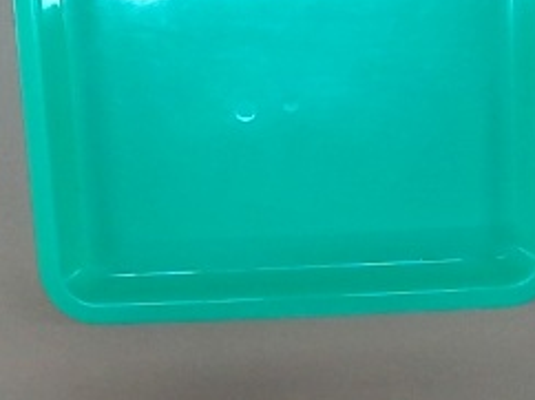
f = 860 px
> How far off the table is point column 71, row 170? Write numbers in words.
two centimetres
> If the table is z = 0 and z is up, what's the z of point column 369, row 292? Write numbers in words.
three centimetres
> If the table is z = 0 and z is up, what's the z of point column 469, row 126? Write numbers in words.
zero centimetres
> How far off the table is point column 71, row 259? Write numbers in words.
three centimetres
